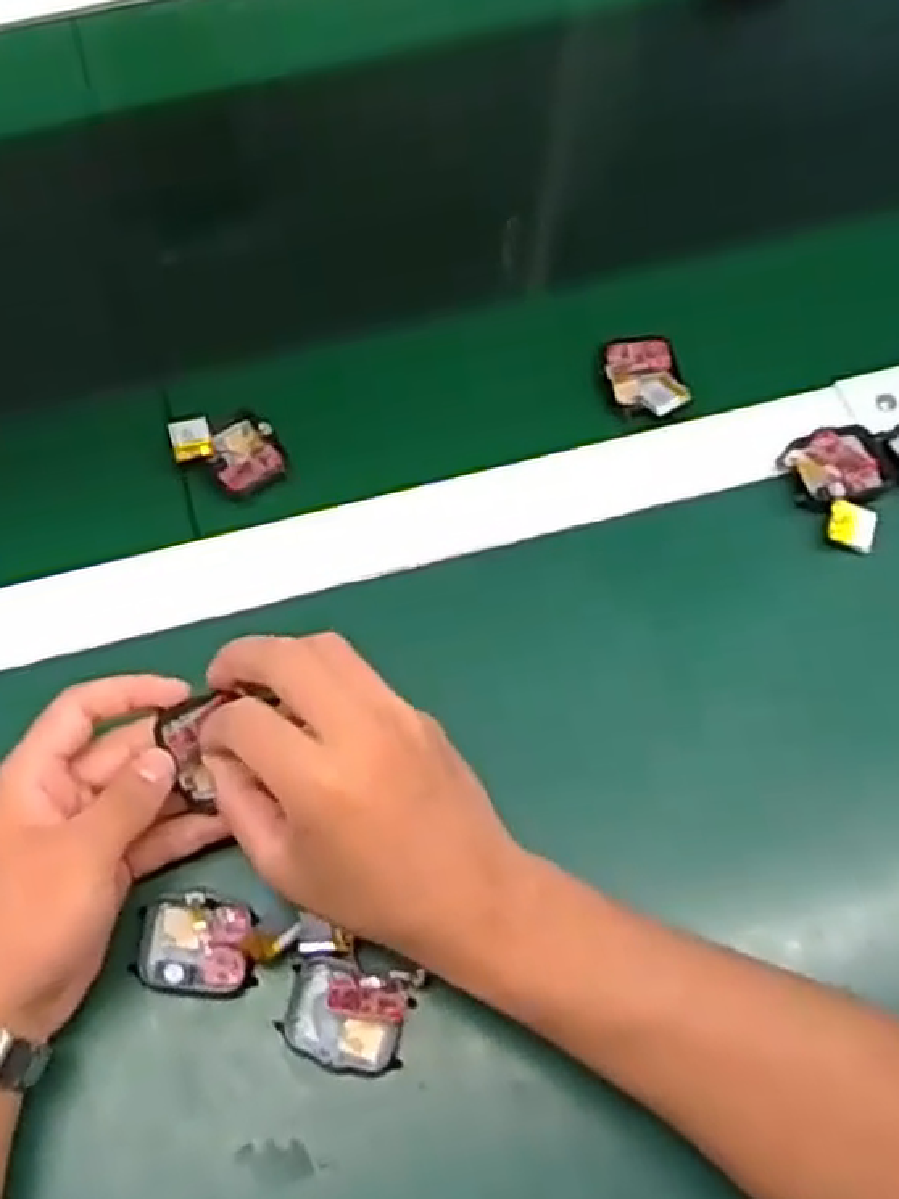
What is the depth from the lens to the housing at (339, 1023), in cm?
44.9
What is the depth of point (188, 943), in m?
0.46
